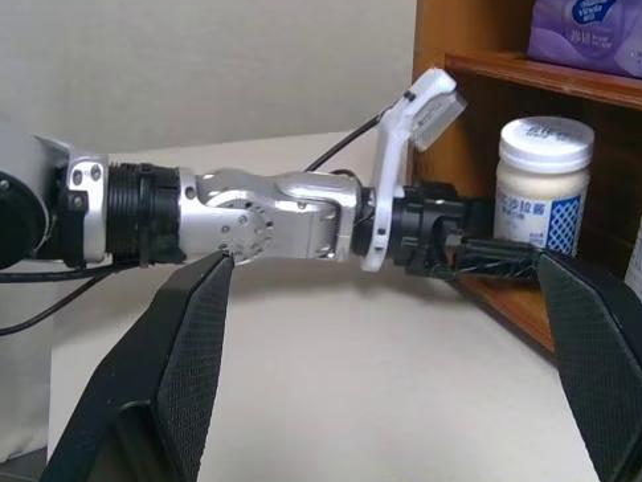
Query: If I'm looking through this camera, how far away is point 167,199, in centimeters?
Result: ~27.5 cm
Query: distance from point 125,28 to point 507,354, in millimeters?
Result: ~680 mm
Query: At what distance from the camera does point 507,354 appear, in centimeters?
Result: ~28.5 cm
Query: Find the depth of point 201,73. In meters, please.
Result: ~0.787 m
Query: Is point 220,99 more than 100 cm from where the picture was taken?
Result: no
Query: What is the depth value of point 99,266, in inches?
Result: ~11.2 in
